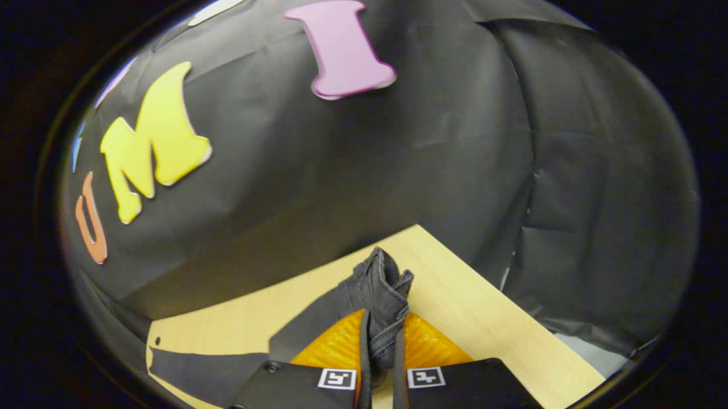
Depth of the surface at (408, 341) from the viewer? 88 mm
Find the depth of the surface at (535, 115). 381 mm
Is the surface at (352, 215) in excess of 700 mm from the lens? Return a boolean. False
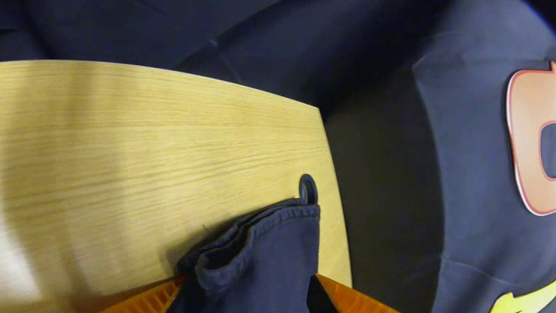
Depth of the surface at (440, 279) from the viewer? 288 mm
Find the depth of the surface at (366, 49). 364 mm
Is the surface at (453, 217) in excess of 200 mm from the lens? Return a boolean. True
